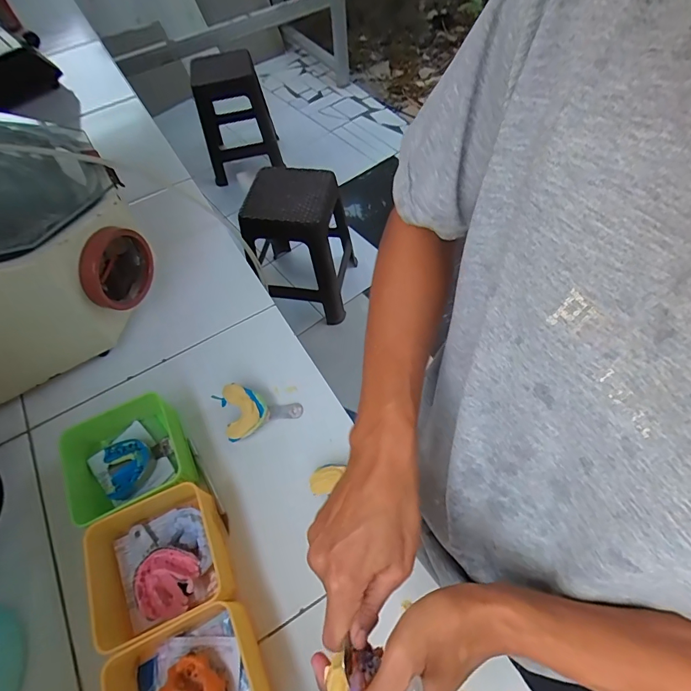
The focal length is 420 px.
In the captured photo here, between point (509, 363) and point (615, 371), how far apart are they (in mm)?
78

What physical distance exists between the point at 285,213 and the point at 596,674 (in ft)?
4.141

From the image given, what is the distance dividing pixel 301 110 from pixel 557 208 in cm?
244.4

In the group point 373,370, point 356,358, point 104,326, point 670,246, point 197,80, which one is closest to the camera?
point 670,246

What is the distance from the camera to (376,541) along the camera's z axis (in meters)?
0.283

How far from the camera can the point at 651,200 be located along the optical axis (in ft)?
0.535

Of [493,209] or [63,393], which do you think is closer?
[493,209]

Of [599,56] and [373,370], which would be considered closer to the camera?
[599,56]

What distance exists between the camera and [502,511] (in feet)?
1.069

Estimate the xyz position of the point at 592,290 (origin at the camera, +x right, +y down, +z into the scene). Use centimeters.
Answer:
(11.1, -2.5, 18.9)

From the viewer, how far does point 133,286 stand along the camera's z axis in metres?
0.655

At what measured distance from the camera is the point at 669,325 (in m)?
0.162

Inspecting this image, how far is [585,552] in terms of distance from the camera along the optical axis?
25.6 cm

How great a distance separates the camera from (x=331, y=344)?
1.640 meters

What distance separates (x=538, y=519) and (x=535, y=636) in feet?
0.233

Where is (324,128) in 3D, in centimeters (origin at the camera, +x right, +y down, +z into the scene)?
(-10.9, -114.3, 222.2)

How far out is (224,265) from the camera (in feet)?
2.598

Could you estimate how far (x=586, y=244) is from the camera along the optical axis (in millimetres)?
188

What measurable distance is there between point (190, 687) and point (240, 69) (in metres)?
2.066

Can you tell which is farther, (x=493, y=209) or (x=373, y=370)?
(x=373, y=370)

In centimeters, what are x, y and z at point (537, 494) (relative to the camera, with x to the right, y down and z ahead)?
(13.1, 10.2, 28.7)

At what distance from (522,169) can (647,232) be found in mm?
103

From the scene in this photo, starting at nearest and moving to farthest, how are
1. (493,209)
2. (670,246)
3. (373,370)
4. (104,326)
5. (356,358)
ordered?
(670,246)
(493,209)
(373,370)
(104,326)
(356,358)
